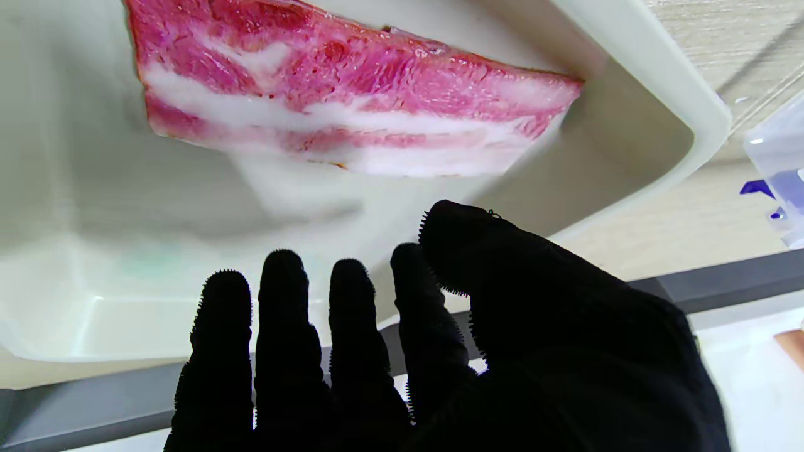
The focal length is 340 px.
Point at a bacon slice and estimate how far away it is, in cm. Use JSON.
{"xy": [274, 79], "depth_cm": 11.0}
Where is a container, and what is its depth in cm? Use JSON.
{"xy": [141, 211], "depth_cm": 16.3}
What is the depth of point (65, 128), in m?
0.116
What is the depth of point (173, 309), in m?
0.252
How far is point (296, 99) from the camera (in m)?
0.118
